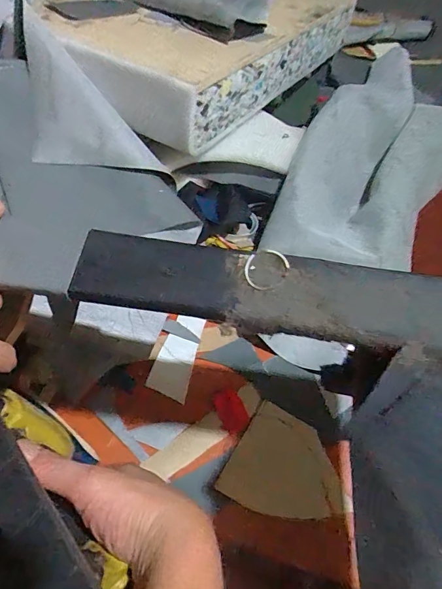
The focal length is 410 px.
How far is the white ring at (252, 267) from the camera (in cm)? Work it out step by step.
Opposite edges: (243, 269), (289, 269)
Real span ≈ 3.0 cm
Apparent span = 289 - 243 = 46 px
Distance from the camera = focal length · real span / apparent span = 410 · 3.0 / 46 = 26.7 cm
